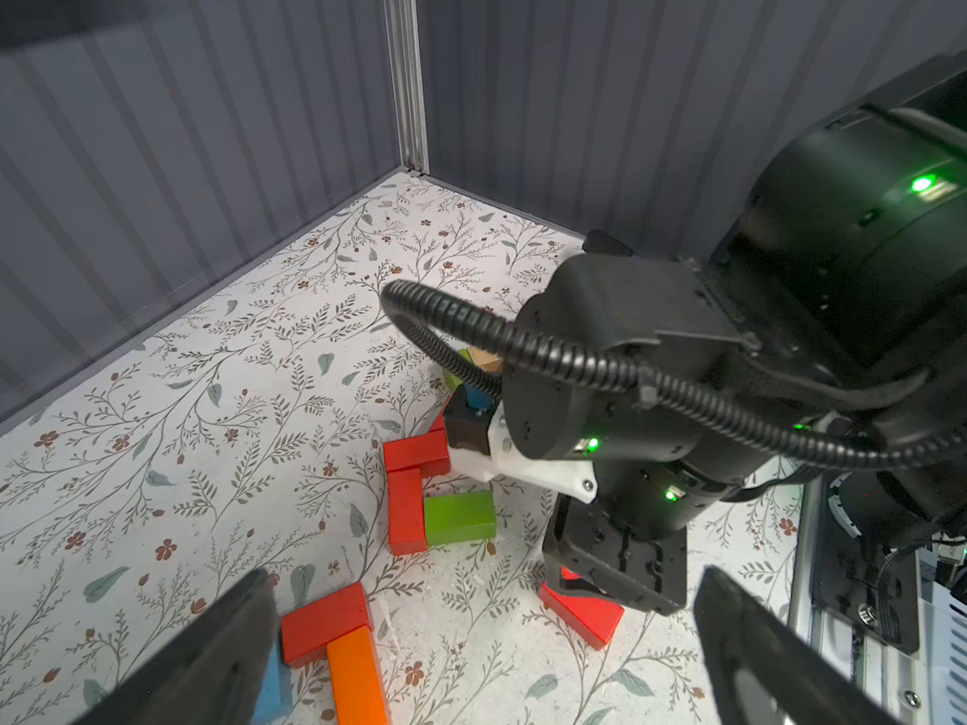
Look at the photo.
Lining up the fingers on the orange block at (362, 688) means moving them 8.1 centimetres left and 23.3 centimetres down.
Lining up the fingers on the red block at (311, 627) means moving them 12.4 centimetres left and 22.1 centimetres down.
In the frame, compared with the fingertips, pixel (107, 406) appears higher.
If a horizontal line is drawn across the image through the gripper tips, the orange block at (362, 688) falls below it.
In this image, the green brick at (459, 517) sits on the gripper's left.
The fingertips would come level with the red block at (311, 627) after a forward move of 12.8 centimetres.
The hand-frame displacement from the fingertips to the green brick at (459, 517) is 1.9 centimetres left, 19.6 centimetres down and 19.9 centimetres forward.
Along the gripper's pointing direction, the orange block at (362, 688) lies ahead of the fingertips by 9.7 centimetres.
